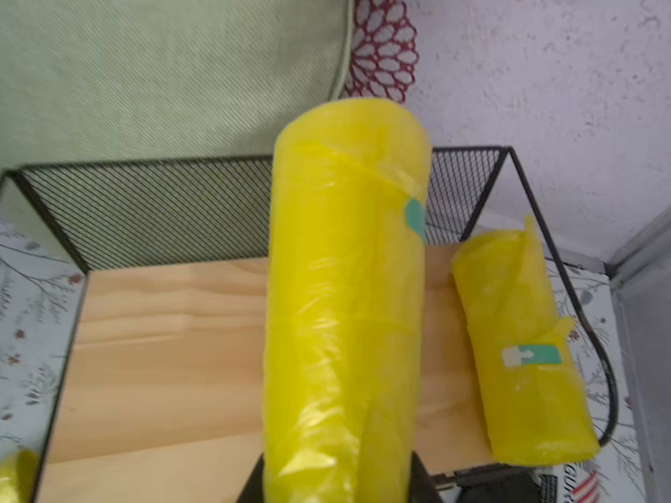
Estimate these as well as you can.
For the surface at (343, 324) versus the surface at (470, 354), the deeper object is the surface at (470, 354).
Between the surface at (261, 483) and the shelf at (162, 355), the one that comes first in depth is the surface at (261, 483).
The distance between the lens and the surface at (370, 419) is 75mm.
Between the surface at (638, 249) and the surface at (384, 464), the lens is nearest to the surface at (384, 464).
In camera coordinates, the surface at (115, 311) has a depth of 237mm.
